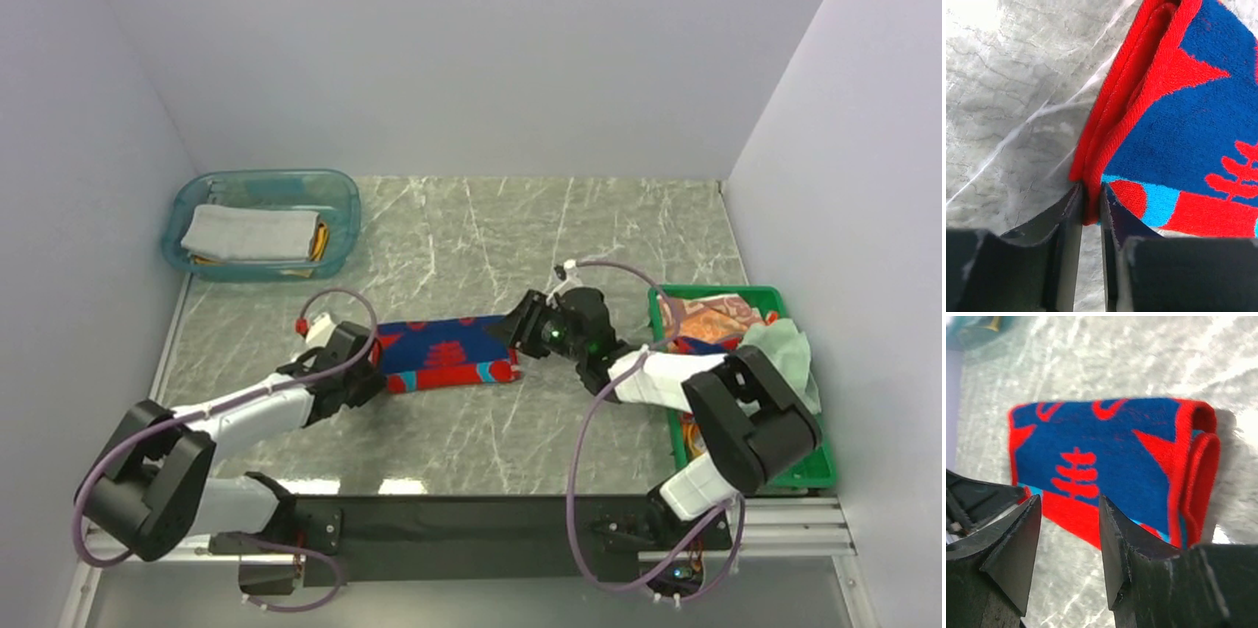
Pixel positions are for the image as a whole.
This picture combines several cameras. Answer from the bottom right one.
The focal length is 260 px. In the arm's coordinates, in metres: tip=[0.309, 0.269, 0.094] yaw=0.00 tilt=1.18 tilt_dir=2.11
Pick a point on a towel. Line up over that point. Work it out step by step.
Towel: at (1112, 452)
Spot straight below the gripper: (1141, 498)
Gap right in the picture ≈ -0.029 m
Gap up in the picture ≈ 0.036 m
Picture right, in the arm's axes = (cos(yaw), sin(yaw)) = (cos(0.00), sin(0.00)) = (1.000, 0.000)
Picture up, in the arm's axes = (-sin(yaw), cos(yaw)) = (0.000, 1.000)
Move = gap right · picture right + gap up · picture up = -0.029 · (1.000, 0.000) + 0.036 · (0.000, 1.000) = (-0.029, 0.036) m
Goal = tip + move = (0.309, 0.269) + (-0.029, 0.036) = (0.280, 0.305) m
Length of the move = √((-0.029)² + 0.036²) = 0.046 m
Lined up to begin with (within 0.02 m)? 0.046 ≥ 0.02, so no
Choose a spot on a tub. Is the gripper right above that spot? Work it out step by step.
Tub: at (960, 327)
Spot straight below the gripper: (1141, 498)
Gap right in the picture ≈ -0.257 m
Gap up in the picture ≈ 0.230 m
Picture right, in the arm's axes = (cos(yaw), sin(yaw)) = (cos(0.00), sin(0.00)) = (1.000, 0.000)
Picture up, in the arm's axes = (-sin(yaw), cos(yaw)) = (0.000, 1.000)
Move = gap right · picture right + gap up · picture up = -0.257 · (1.000, 0.000) + 0.230 · (0.000, 1.000) = (-0.257, 0.230) m
Goal = tip + move = (0.309, 0.269) + (-0.257, 0.230) = (0.052, 0.499) m
Length of the move = √((-0.257)² + 0.230²) = 0.345 m
Lined up (within 0.02 m)? 0.345 ≥ 0.02, so no
